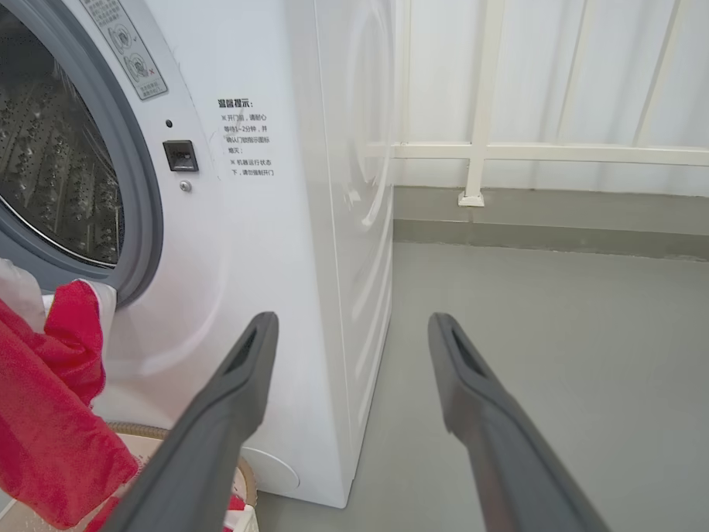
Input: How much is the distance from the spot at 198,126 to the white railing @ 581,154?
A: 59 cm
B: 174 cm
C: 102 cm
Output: C
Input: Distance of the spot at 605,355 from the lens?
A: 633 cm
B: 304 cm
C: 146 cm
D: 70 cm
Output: D
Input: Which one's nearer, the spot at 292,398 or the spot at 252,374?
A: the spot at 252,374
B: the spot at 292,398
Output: A
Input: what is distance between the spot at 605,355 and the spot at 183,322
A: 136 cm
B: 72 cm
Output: B
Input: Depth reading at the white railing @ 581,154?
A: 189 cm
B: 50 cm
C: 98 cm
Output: C
